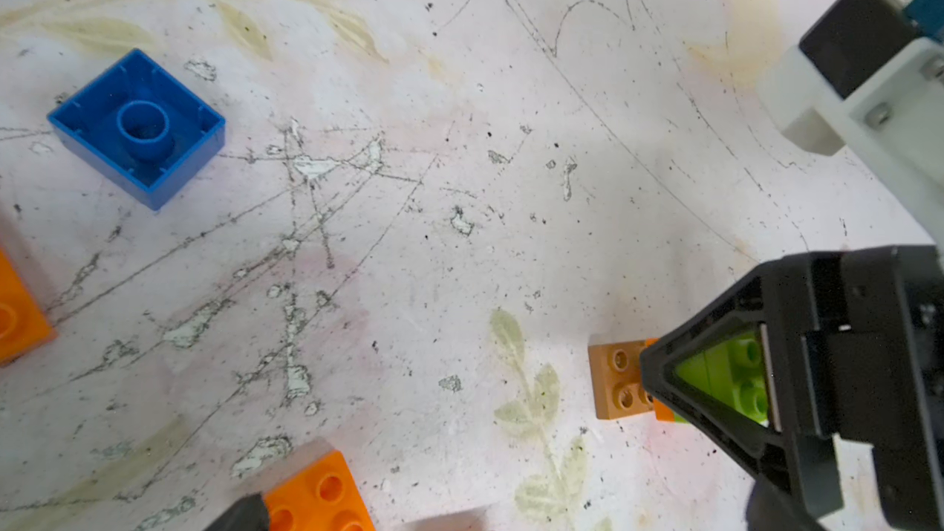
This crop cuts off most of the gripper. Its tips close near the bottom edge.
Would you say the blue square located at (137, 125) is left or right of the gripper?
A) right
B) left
B
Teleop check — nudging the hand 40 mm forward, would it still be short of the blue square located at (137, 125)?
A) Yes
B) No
A
